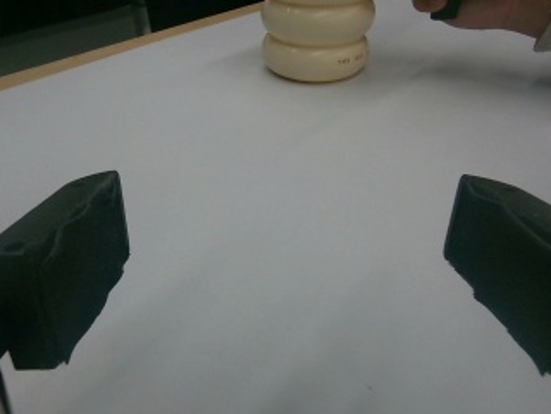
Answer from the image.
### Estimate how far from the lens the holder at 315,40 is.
roughly 0.320 m

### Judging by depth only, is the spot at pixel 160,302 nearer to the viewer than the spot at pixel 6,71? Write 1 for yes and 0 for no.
1

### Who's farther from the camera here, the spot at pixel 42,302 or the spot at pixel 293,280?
the spot at pixel 293,280

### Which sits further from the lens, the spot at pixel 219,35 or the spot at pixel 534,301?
the spot at pixel 219,35

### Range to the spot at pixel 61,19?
roughly 1.538 m

